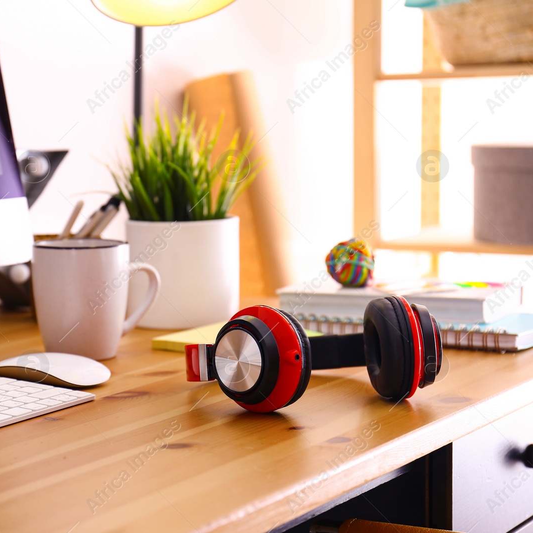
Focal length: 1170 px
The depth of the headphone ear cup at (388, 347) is eight hundred sixty-one millimetres.
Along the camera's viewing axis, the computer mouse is nine hundred twenty-eight millimetres out.
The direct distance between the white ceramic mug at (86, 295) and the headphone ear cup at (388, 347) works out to two hundred eighty-one millimetres.
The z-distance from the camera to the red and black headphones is eight hundred thirty-three millimetres.
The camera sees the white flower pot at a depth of one thousand one hundred sixty-five millimetres.
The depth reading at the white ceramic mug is one thousand twenty millimetres.
